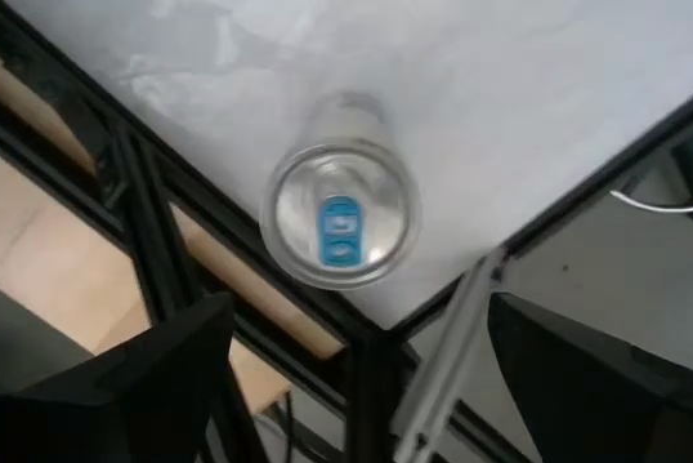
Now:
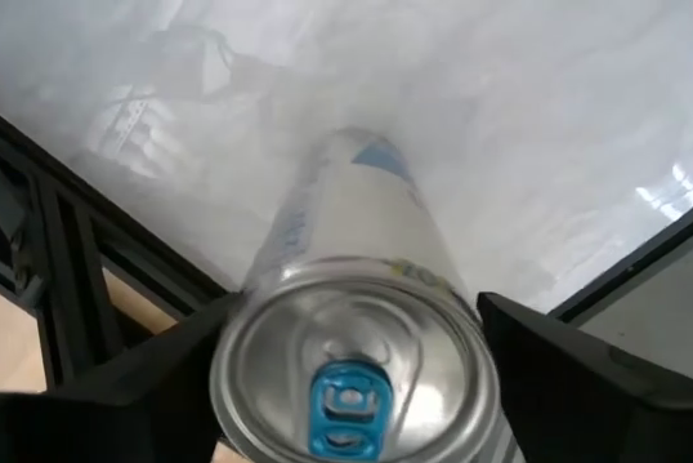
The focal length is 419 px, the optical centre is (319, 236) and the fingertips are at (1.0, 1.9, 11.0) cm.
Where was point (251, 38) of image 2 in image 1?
[263, 22]
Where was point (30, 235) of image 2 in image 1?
[113, 156]
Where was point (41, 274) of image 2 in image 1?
[126, 180]
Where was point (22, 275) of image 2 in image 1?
[109, 182]
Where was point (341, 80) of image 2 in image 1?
[336, 58]
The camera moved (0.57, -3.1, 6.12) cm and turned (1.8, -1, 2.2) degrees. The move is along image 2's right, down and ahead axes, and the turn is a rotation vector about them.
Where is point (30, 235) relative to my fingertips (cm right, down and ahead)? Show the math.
In image 1: (113, 156)
Lens distortion: small
With the camera's turn undone = (113, 156) rotated by (-1.8, 1, -2.2) degrees = (120, 178)
Disparity in x = 120 - 30 = 90 px
Pixels from centre = 120 - 319 = -199 px
Depth = (focal length * move right - pixels from centre * move ahead) / disparity = (419 * 0.57 - (-199) * 6.12) / 90 = (238.83 - (-1217.88)) / 90 = 1456.71 / 90 = 16.2 cm
Right of the camera = (x - centre x) * depth / focal length = (30 - 319) * 16.2 / 419 = -11.2 cm
Down from the camera = (y - centre y) * depth / focal length = (235 - 236) * 16.2 / 419 = 0.0 cm
From the fingertips = (right, down, depth) - fingertips = (-11.2, 0.0, 16.2) - (1.0, 1.9, 11.0) = (-12.2, -1.9, 5.2) cm
Between the fingers? no
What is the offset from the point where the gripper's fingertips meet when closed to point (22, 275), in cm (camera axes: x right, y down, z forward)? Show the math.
In image 1: (109, 182)
Lens distortion: small
With the camera's turn undone = (109, 182) rotated by (-1.8, 1, -2.2) degrees = (117, 204)
Disparity in x = 117 - 22 = 95 px
Pixels from centre = 117 - 319 = -202 px
Depth = (focal length * move right - pixels from centre * move ahead) / disparity = (419 * 0.57 - (-202) * 6.12) / 95 = (238.83 - (-1236.24)) / 95 = 1475.07 / 95 = 15.5 cm
Right of the camera: about -11.1 cm
Down from the camera: about 1.4 cm
From the fingertips = (right, down, depth) - fingertips = (-11.1, 1.4, 15.5) - (1.0, 1.9, 11.0) = (-12.1, -0.5, 4.5) cm
Between the fingers? no
